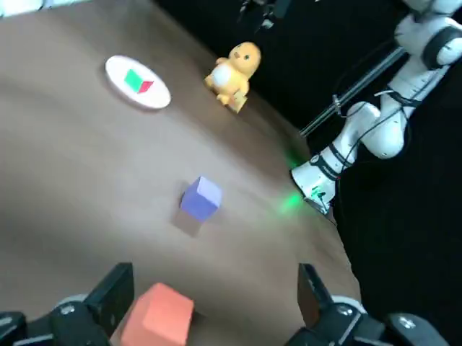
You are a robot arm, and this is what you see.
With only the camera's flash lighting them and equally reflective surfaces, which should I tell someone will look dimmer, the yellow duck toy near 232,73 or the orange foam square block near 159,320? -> the yellow duck toy
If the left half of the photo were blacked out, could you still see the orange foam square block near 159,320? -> no
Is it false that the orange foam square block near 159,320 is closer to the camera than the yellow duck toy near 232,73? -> no
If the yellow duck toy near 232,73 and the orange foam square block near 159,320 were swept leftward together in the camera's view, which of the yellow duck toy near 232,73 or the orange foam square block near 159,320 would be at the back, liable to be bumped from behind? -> the yellow duck toy
